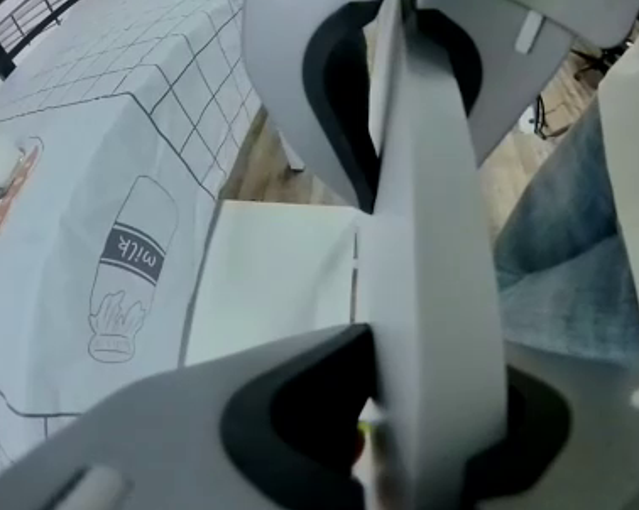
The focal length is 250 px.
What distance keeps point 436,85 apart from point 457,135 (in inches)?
0.97

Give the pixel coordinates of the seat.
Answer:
(267, 284)

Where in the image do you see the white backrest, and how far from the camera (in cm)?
(420, 173), 6.3 cm

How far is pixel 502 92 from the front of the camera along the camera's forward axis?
52 millimetres

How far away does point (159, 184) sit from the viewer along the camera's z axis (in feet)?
0.926

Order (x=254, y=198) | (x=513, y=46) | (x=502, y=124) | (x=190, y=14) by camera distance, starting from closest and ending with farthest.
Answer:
(x=513, y=46), (x=502, y=124), (x=190, y=14), (x=254, y=198)

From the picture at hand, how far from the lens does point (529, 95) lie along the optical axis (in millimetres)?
49

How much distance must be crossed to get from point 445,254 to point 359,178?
0.053 meters

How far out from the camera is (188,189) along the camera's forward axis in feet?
1.104

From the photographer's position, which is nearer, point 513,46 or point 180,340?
point 513,46

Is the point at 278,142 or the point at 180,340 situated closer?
the point at 180,340

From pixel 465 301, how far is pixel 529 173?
126.8 cm

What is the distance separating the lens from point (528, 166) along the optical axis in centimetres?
86.9

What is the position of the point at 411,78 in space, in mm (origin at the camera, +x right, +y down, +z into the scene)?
(31, -63, 72)

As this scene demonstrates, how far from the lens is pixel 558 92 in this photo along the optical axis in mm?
970

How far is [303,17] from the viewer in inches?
1.98

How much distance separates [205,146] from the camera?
35.0 centimetres

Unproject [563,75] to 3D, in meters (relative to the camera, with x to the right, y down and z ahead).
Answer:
(1.772, -1.290, 1.011)

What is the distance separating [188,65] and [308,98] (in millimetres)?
324
